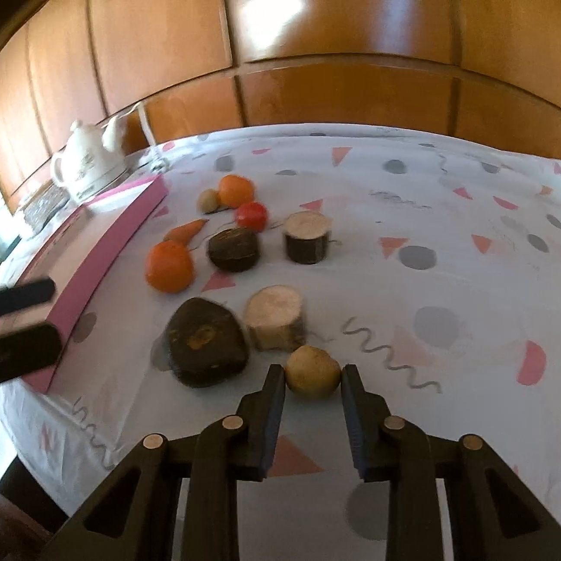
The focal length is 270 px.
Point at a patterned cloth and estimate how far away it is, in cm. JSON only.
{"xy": [474, 289], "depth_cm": 16.5}
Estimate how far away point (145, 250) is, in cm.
22.1
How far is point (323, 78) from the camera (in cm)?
33.5
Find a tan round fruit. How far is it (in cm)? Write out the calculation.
Pixel: (312, 373)
Edge pixels: (305, 396), (320, 349)
Span in pixels = sqrt((320 - 305)^2 + (396 - 349)^2) = 49 px
Actual span: about 2.2 cm
Depth = focal length * actual span / span in pixels = 270 * 2.2 / 49 = 12.1 cm
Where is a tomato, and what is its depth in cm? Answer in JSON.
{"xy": [252, 215], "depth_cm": 21.5}
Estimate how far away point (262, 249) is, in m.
0.207
